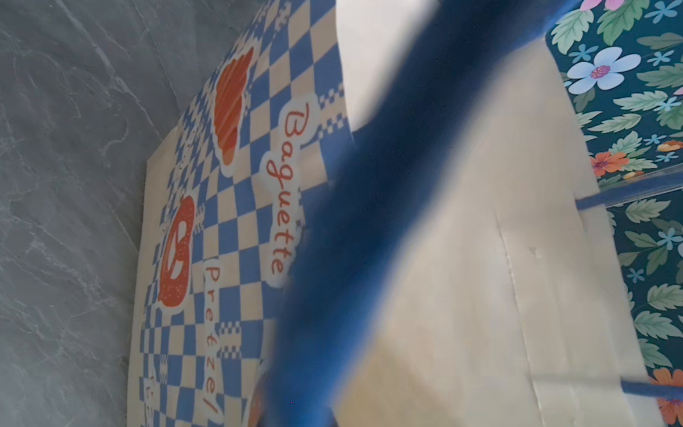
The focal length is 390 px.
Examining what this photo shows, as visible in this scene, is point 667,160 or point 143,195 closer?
point 143,195

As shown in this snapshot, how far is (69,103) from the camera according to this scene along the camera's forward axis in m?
0.315

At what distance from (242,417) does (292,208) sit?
5.0cm

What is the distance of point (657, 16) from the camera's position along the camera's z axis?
0.536 m

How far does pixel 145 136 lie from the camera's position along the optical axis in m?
0.347

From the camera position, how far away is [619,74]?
0.626 m

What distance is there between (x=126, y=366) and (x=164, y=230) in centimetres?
17.8

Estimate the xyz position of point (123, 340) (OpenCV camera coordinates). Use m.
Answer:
(-0.174, 0.094, 0.297)

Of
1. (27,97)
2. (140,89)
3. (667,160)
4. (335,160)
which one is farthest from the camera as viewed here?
(667,160)

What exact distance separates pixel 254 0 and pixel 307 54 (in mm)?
455

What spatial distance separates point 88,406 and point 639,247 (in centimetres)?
101.9

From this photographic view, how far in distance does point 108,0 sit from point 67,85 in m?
0.102

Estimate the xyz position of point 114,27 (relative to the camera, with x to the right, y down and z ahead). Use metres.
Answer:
(-0.221, -0.169, 0.357)

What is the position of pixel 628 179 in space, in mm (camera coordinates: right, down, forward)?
(605, -68, 890)

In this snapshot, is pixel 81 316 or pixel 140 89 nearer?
pixel 81 316

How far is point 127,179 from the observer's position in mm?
329

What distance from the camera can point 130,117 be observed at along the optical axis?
0.343 meters

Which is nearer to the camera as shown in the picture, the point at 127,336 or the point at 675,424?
the point at 127,336

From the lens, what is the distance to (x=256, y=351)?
0.095 metres

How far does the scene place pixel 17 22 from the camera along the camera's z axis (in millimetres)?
305

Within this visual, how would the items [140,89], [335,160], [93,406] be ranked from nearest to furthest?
1. [335,160]
2. [93,406]
3. [140,89]

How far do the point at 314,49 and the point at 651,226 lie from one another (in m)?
1.016

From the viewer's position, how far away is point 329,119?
89 mm
